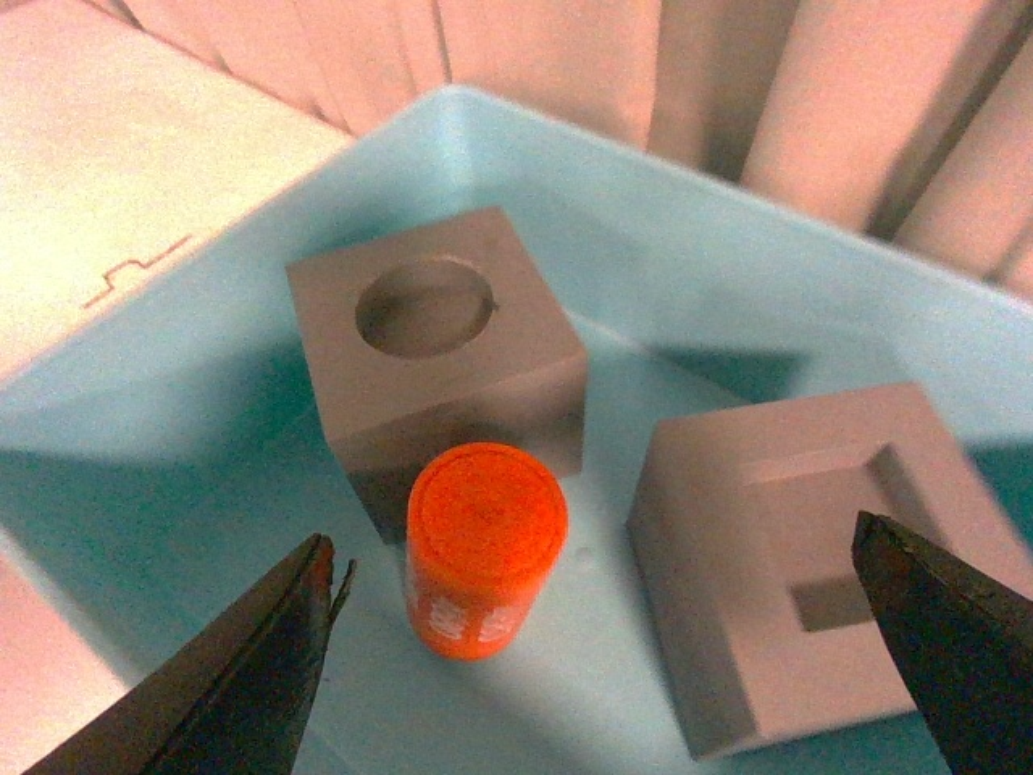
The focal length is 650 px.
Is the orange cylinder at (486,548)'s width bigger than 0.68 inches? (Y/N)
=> Y
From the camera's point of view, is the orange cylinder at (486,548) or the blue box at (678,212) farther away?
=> blue box
